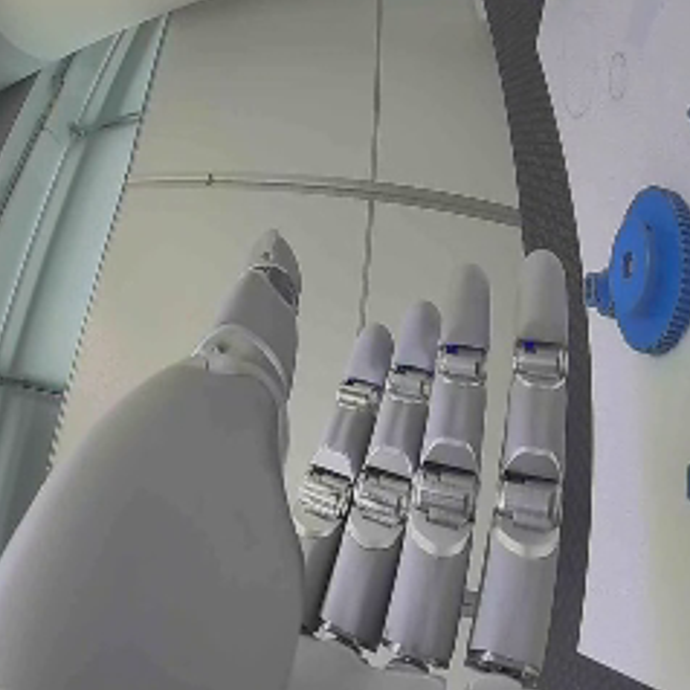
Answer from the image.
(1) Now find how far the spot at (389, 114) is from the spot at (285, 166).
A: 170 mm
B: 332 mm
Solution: B
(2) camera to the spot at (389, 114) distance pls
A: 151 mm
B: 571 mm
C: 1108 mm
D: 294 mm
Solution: C
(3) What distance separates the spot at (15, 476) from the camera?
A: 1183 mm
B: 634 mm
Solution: A
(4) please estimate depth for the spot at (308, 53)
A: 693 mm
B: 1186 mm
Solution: B
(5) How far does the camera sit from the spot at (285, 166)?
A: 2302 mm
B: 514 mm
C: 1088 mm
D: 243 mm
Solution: C
